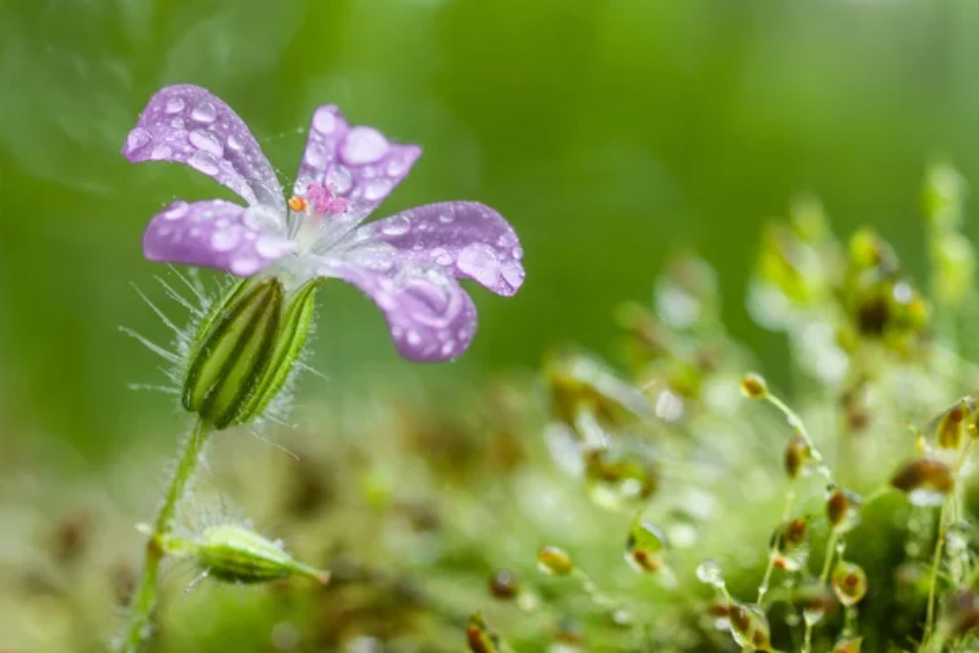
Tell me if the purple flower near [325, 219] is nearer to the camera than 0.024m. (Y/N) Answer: N
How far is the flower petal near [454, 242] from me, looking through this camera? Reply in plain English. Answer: 0.053m or so.
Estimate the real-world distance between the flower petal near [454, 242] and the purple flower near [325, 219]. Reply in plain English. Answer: Somewhere around 0.005m.
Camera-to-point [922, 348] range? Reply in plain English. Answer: Around 0.069m.
